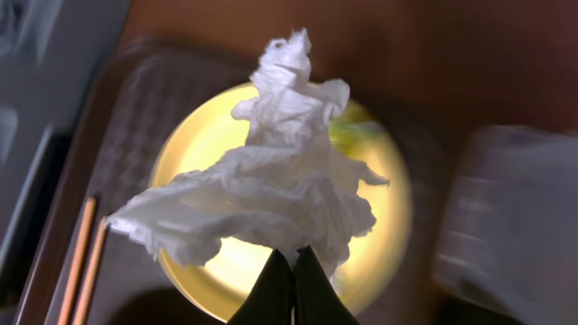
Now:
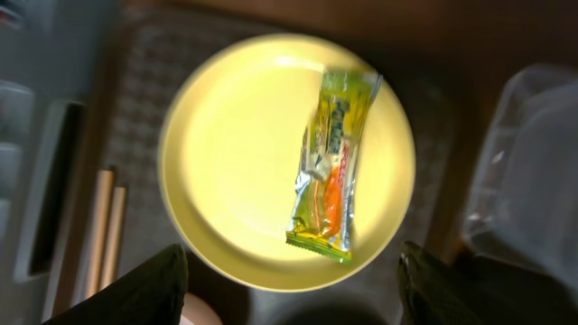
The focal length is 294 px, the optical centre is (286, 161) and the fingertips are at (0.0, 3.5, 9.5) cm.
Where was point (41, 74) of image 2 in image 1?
[30, 101]
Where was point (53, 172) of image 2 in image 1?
[32, 200]
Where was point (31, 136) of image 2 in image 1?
[10, 160]
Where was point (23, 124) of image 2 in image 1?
[5, 147]
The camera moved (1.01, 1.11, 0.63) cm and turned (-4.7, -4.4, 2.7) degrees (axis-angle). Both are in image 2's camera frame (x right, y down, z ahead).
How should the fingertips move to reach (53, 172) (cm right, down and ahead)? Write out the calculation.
Match in image 1: (32, 200)
Lens distortion: small
With the camera's turn undone = (32, 200) rotated by (4.7, 4.4, -2.7) degrees = (72, 185)
Parallax in x = 72 - 53 = 19 px
Pixels from centre = 72 - 286 = -214 px
Depth = (focal length * move right - pixels from centre * move ahead) / parallax = (294 * 1.01 - (-214) * 0.63) / 19 = (296.94 - (-134.82)) / 19 = 431.76 / 19 = 22.7 cm
Right of the camera ≈ -18.2 cm
Down from the camera ≈ 0.9 cm
From the fingertips = (right, down, depth) - fingertips = (-18.2, 0.9, 22.7) - (0.0, 3.5, 9.5) = (-18.2, -2.6, 13.2) cm
Would closing now pinch that exact spot? no
